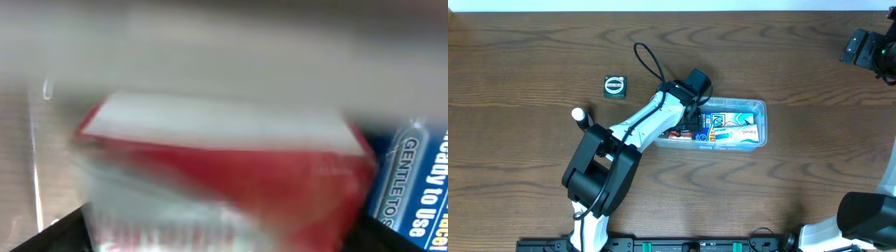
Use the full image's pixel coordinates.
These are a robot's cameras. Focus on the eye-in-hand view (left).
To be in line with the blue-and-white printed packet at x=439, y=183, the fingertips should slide 68 millimeters to the right.
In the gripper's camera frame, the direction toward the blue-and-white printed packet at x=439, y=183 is up.
